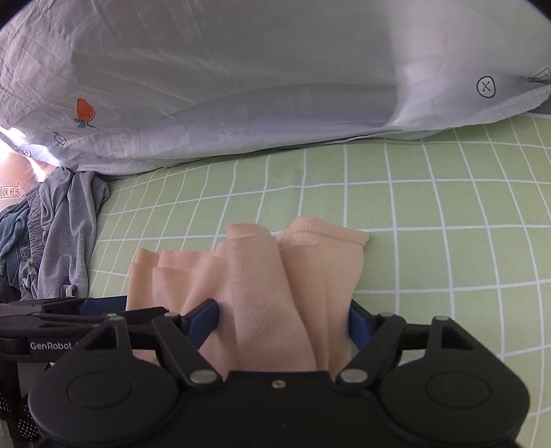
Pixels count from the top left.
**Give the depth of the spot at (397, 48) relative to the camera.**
~14.1cm

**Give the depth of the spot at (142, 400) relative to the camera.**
~4.3cm

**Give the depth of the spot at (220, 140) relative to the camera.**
~25.2cm

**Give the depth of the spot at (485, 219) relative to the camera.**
~14.9cm

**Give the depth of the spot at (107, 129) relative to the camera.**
~24.9cm

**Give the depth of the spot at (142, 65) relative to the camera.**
~15.5cm

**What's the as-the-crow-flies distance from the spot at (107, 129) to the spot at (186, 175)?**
~13.0cm

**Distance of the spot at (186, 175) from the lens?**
~29.6cm

